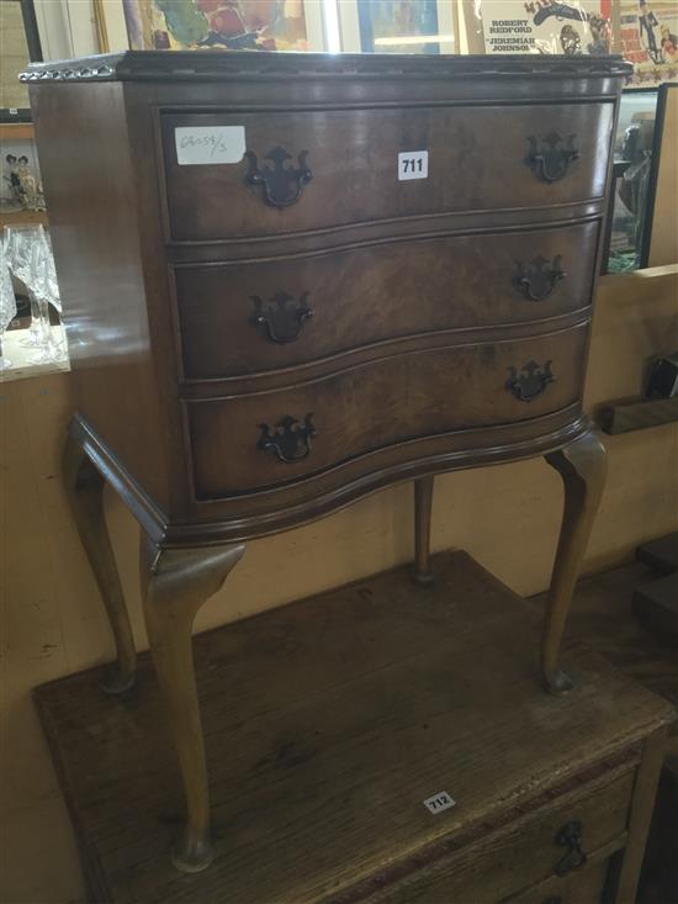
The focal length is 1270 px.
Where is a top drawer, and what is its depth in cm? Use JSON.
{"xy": [372, 169], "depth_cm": 131.1}
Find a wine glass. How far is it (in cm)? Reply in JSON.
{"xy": [44, 297], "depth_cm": 167.8}
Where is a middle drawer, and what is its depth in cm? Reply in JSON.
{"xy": [374, 295], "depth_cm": 137.1}
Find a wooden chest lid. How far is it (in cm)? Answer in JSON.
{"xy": [310, 65], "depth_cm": 121.9}
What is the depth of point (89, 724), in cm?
166.9
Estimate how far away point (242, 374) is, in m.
1.29
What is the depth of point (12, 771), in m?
1.74
